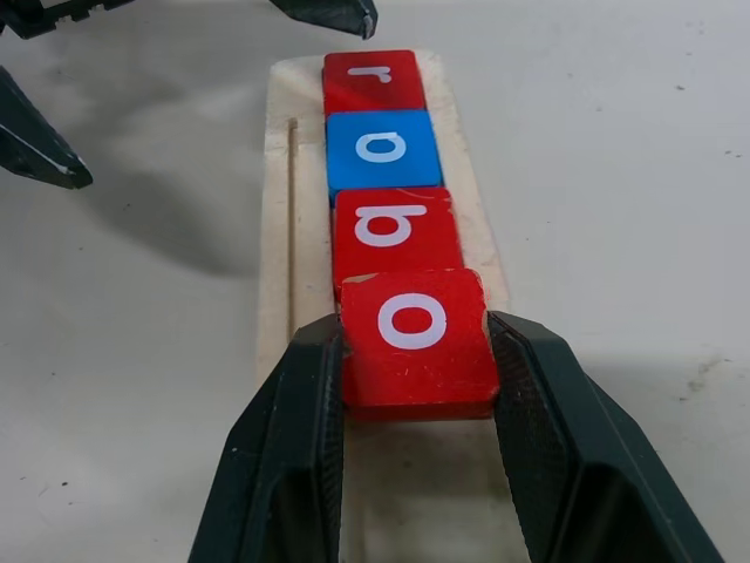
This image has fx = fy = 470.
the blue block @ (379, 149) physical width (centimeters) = 3
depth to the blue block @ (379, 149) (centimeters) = 13
